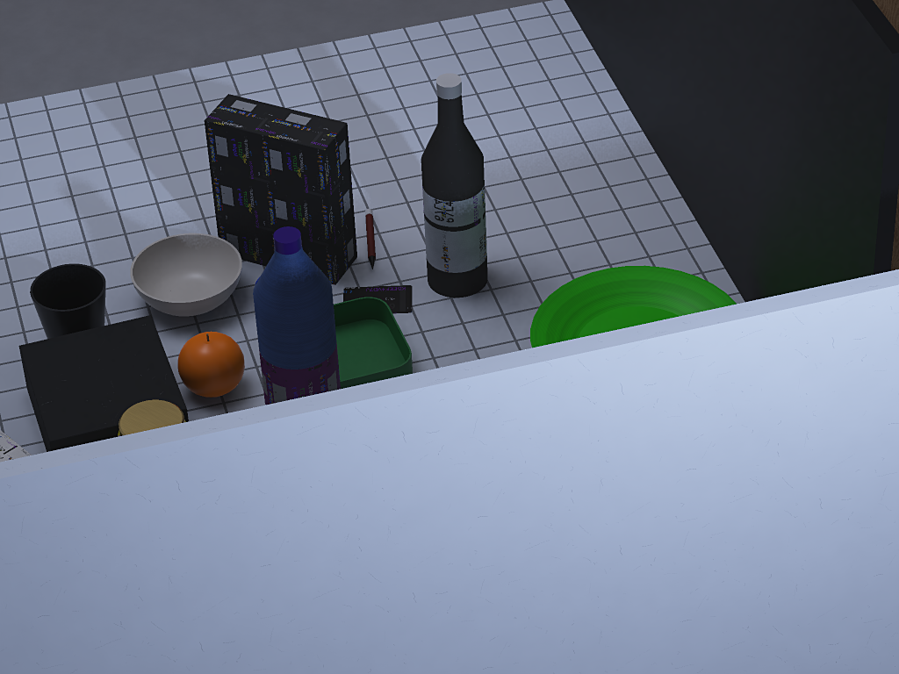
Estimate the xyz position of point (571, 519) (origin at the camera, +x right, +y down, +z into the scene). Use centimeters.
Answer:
(11.0, 16.4, 233.0)

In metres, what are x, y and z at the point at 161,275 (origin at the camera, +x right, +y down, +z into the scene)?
(-0.363, -0.078, 3.256)

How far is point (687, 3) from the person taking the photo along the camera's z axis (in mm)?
3169

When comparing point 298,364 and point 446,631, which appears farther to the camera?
point 298,364

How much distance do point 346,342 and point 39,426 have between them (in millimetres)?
386

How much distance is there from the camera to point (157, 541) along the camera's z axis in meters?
2.205

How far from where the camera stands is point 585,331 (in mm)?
3156

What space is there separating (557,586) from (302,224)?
94.9cm

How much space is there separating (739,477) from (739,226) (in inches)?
33.15

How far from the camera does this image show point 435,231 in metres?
3.165

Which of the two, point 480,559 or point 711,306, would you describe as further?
point 711,306

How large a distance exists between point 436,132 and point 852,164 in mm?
576

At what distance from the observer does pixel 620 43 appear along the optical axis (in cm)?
349.7

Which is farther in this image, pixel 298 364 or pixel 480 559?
pixel 298 364

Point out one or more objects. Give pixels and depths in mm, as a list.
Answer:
- box (96,380): 3019 mm

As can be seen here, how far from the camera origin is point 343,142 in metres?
3.161

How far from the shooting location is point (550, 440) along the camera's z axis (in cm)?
226.1

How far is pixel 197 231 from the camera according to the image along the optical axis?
3.346 metres
